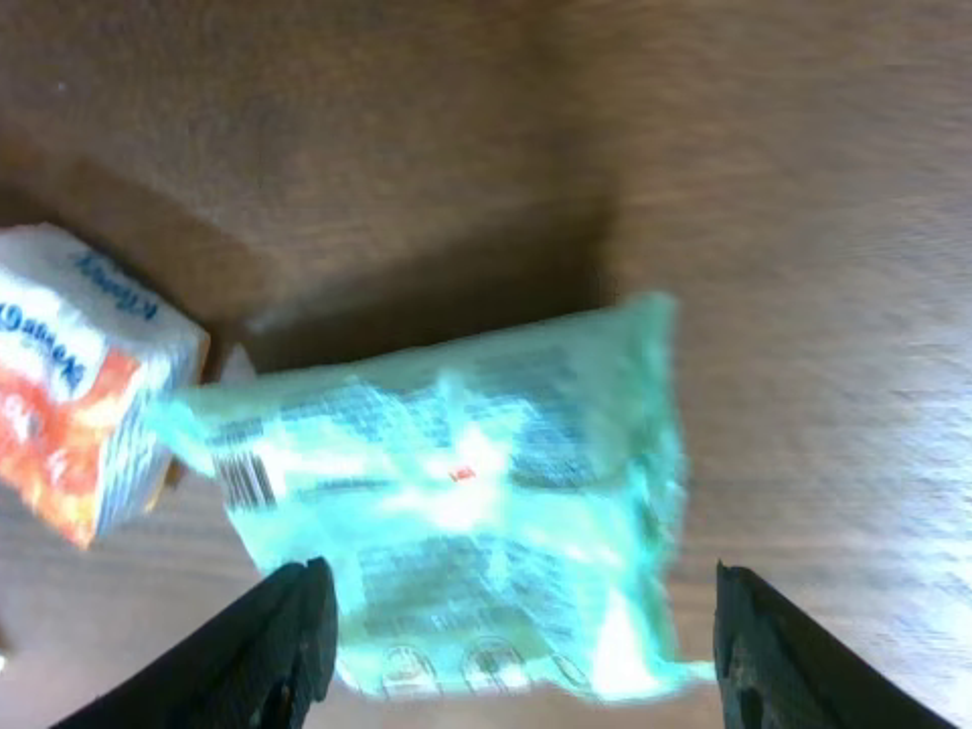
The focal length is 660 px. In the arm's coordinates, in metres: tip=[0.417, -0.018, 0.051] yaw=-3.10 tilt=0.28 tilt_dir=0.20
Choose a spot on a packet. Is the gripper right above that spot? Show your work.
Packet: at (77, 345)
Where the gripper would land: (549, 489)
Error right in the image: about -0.117 m
Error up in the image: about 0.008 m
Image right, in the arm's axes = (cos(yaw), sin(yaw)) = (cos(-3.10), sin(-3.10)) = (-0.999, -0.042)
Image up, in the arm's axes = (-sin(yaw), cos(yaw)) = (0.042, -0.999)
Move = error right * image right + error up * image up = -0.117 * (-0.999, -0.042) + 0.008 * (0.042, -0.999) = (0.117, -0.003) m
Goal = tip + move = (0.417, -0.018) + (0.117, -0.003) = (0.534, -0.021) m
Length of the move = sqrt(0.117^2 + (-0.003)^2) = 0.117 m
Lined up (within 0.02 m)? 0.117 >= 0.02, so no
